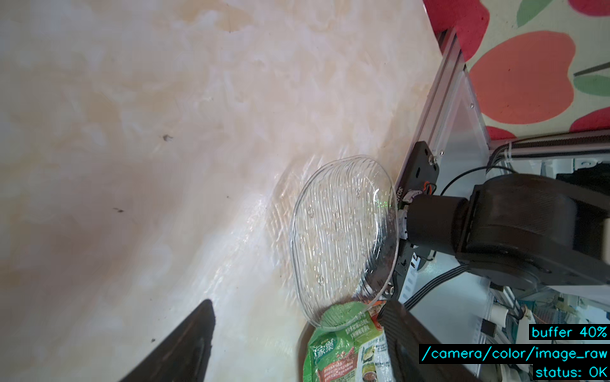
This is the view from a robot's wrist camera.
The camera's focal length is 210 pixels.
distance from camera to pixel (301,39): 18 cm
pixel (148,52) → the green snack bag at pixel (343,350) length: 27 cm
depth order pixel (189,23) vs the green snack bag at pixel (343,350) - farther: the green snack bag at pixel (343,350)
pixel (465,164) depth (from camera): 41 cm
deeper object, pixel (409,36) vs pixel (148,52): pixel (409,36)
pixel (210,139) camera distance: 14 cm
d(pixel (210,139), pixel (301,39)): 11 cm
